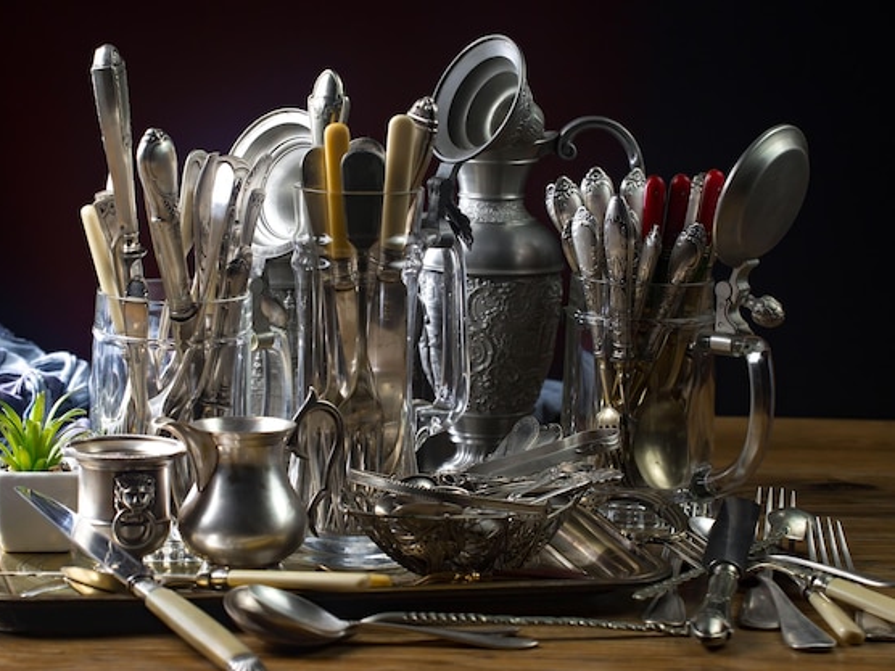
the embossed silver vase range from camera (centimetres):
161
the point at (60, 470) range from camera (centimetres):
144
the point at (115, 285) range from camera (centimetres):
142
